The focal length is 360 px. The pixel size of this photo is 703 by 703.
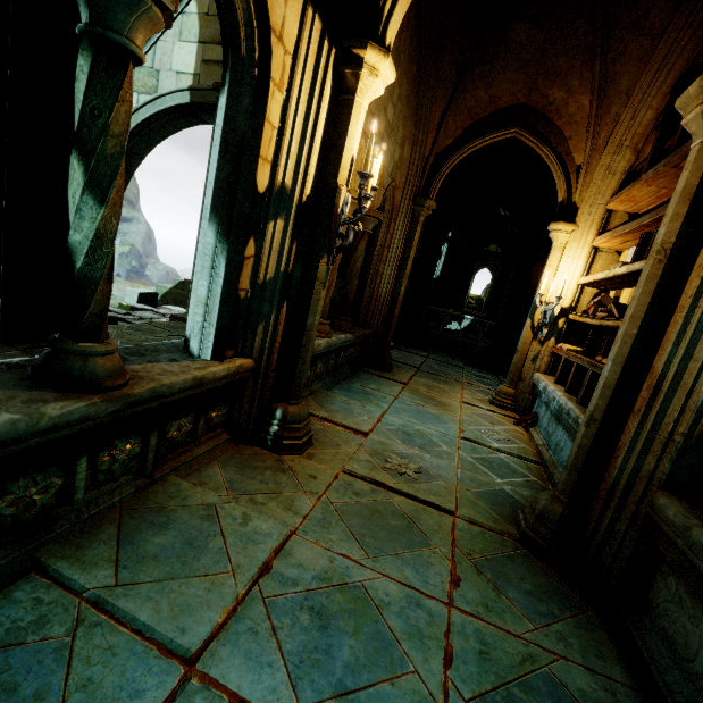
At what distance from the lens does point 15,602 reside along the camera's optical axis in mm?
1504

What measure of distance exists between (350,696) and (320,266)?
104 inches

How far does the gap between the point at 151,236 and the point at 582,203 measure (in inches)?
3012

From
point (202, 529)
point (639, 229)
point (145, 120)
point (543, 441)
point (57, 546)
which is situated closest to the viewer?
point (57, 546)

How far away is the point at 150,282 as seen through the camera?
60.2 metres

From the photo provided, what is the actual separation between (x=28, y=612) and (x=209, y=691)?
0.82m

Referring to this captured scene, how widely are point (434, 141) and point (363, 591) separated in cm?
667

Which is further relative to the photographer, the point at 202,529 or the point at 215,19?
the point at 215,19

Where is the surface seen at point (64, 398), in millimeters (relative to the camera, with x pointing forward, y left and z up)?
(1651, 1312, -215)

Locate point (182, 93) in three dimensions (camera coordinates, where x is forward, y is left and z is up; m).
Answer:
(7.61, 3.51, 5.34)

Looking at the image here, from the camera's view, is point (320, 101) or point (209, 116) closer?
point (320, 101)

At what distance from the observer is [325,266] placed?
10.0ft

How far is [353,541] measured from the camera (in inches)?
92.4

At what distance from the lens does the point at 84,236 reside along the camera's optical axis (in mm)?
1682

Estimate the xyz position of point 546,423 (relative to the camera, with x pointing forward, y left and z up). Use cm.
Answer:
(516, -278, -102)

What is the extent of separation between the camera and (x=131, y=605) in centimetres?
156

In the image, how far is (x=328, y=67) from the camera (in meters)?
2.63

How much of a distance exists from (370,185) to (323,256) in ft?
2.20

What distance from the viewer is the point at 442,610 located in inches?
78.0

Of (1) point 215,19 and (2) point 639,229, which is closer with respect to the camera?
(2) point 639,229

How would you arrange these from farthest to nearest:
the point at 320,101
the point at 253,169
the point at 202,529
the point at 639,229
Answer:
1. the point at 639,229
2. the point at 320,101
3. the point at 253,169
4. the point at 202,529

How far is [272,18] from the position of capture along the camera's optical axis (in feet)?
7.41

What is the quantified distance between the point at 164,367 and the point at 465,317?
18.7 metres
